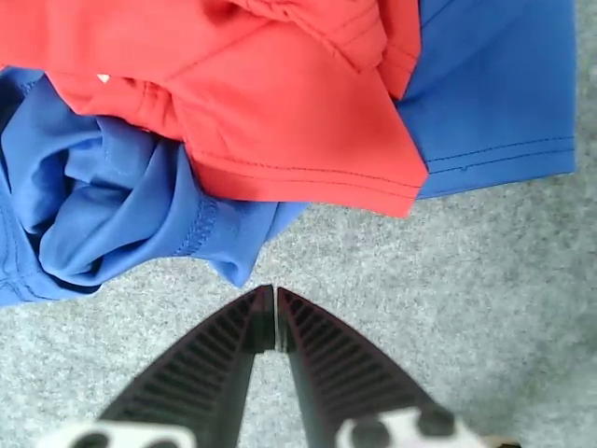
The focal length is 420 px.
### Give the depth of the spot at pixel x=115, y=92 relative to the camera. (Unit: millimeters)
149 mm

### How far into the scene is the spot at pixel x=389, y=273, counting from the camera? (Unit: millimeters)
222 mm

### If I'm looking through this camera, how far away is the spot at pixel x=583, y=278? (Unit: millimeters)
220 mm

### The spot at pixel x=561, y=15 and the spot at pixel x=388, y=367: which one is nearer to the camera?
the spot at pixel x=388, y=367

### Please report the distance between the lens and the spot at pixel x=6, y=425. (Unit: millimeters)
260 mm

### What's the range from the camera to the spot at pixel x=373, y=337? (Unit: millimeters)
234 mm

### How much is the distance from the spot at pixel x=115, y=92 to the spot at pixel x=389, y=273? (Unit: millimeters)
152 mm

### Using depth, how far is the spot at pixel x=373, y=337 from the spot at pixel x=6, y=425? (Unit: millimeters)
234 mm

